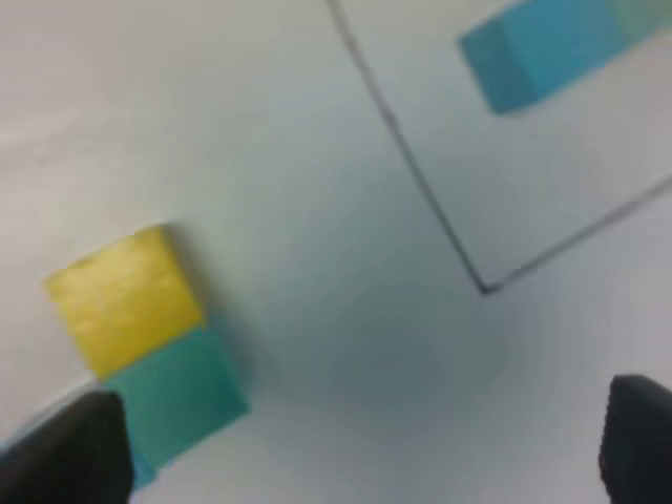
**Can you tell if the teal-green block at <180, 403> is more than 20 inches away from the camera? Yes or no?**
no

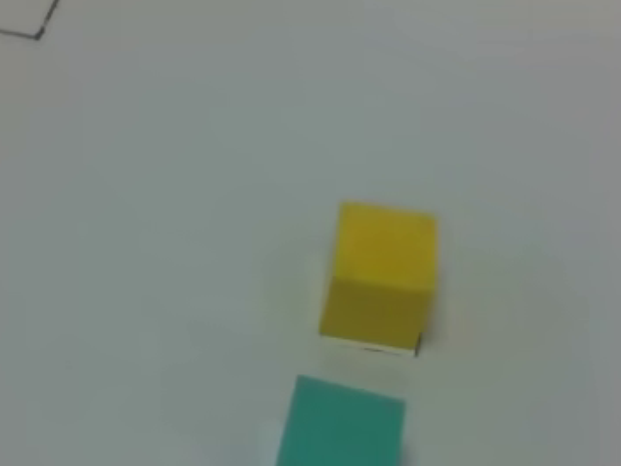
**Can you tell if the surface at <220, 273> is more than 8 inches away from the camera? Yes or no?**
yes

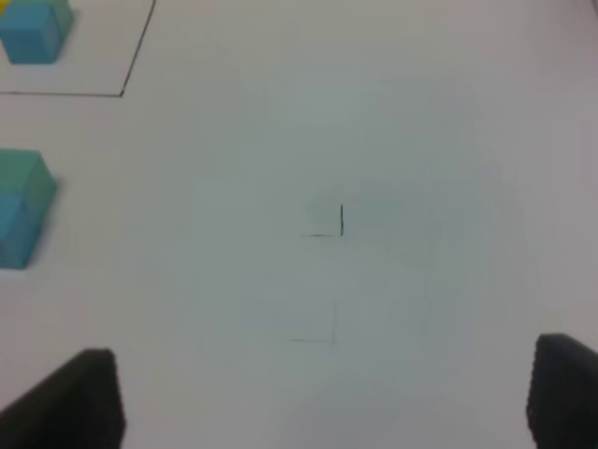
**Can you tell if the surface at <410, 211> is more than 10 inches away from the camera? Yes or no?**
yes

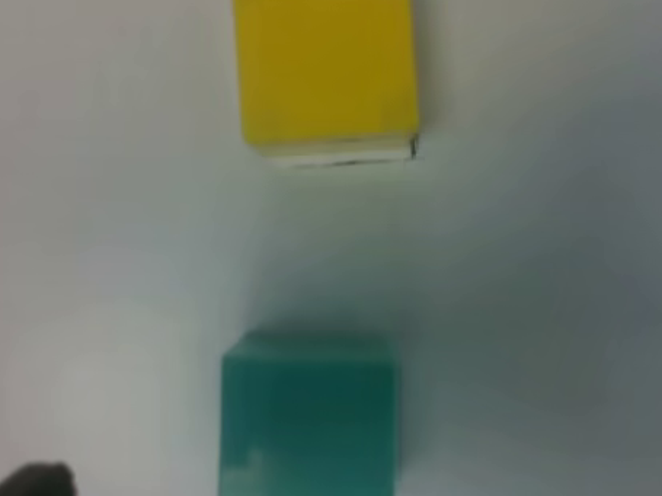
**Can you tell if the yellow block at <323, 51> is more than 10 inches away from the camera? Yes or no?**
no

